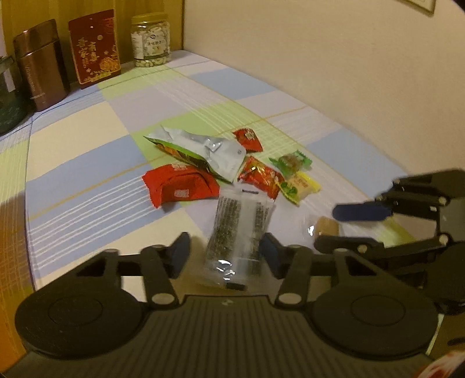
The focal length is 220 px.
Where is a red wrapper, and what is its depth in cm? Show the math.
Pixel: (246, 137)
Opposite edges: (241, 128), (256, 151)
Size in the image = √((256 − 241)² + (151 − 128)²) = 27 px
Actual size ≈ 3.3 cm
Distance = focal length × actual size / size in the image = 220 × 3.3 / 27 = 26.9 cm
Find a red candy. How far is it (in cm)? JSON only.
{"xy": [171, 183], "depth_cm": 18.7}
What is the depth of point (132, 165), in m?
0.23
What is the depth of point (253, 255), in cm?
14.5
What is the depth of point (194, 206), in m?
0.20
